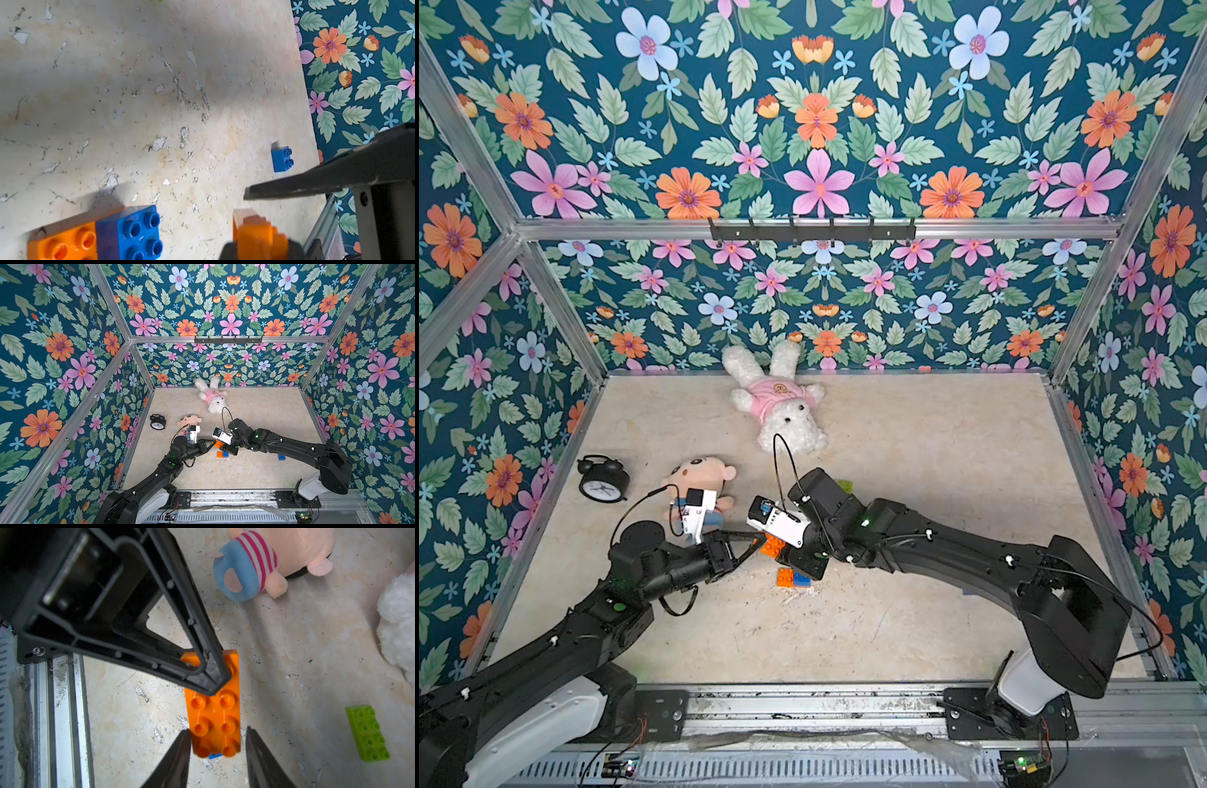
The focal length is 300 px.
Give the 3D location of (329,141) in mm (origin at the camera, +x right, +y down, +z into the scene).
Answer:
(325, 29, 765)

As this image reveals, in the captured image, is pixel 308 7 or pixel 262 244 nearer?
pixel 262 244

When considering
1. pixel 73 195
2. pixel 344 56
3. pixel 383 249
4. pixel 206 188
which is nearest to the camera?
pixel 383 249

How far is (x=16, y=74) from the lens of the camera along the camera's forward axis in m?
0.188

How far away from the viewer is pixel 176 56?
30.4cm

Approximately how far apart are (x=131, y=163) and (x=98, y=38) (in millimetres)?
90

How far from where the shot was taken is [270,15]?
55.6 cm

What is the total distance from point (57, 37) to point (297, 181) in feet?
0.569

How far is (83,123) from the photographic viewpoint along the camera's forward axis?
21.8 centimetres

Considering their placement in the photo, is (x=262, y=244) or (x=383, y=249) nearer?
(x=262, y=244)

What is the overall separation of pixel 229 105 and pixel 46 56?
0.213 metres

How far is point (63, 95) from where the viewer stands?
0.209 meters

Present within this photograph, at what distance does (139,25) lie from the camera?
26.7cm

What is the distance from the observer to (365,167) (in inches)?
4.49

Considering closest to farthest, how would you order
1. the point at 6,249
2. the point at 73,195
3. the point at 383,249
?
the point at 383,249
the point at 6,249
the point at 73,195

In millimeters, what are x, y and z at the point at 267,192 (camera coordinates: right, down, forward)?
(27, 25, 131)

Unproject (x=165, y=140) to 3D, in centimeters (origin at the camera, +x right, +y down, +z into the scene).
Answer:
(-3.4, 0.7, 27.9)

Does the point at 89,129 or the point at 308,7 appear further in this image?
the point at 308,7

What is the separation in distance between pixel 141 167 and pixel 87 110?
0.194 feet

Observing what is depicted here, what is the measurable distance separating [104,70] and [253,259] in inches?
7.35

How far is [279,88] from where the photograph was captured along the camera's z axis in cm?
53.8

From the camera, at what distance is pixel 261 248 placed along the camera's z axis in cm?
8.6
